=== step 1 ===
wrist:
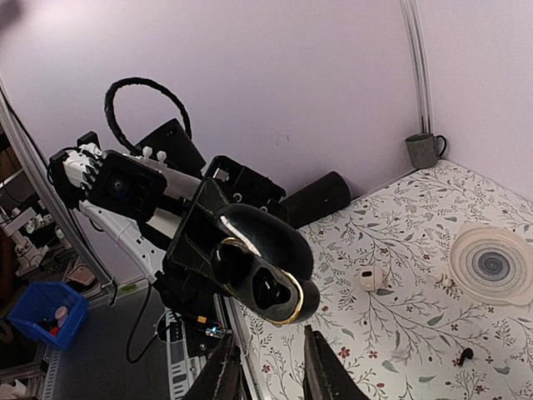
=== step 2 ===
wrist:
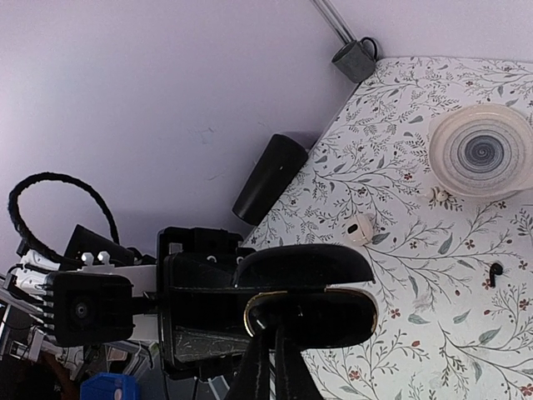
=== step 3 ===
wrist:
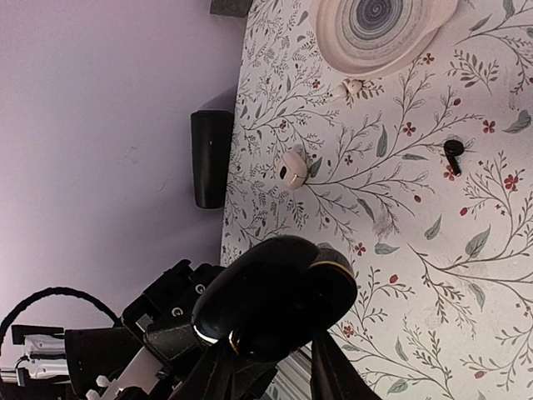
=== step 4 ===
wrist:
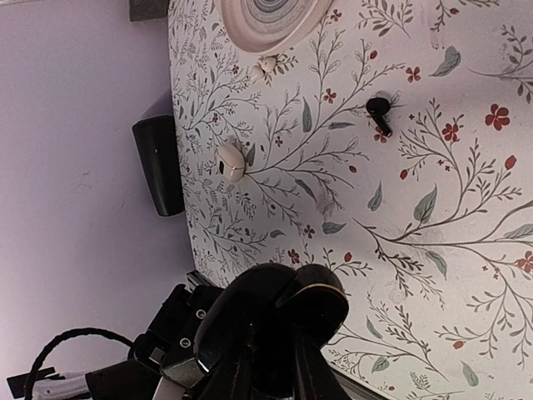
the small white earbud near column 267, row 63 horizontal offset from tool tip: Left 0.1 centimeters.
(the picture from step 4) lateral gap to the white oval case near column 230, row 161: Left 4.7 centimeters.
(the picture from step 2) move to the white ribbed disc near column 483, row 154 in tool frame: Right 33.2 centimeters / up 0.0 centimeters / forward 27.9 centimeters.
